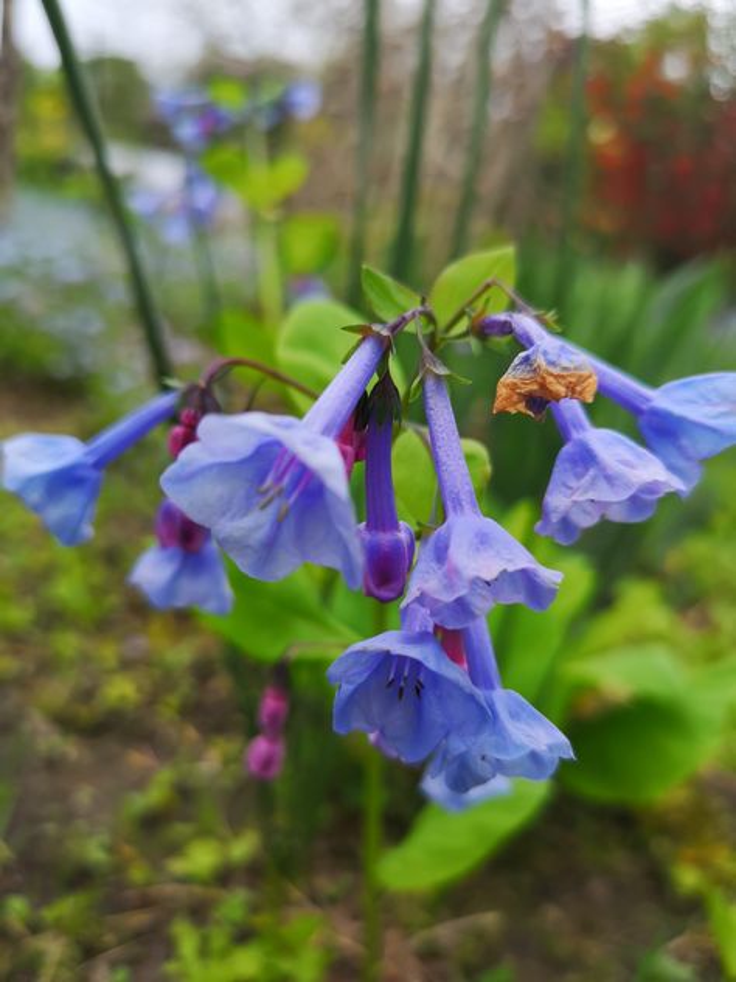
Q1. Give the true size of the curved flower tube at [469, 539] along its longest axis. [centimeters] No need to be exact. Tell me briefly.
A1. The maximum extent of the curved flower tube at [469, 539] is roughly 2 cm.

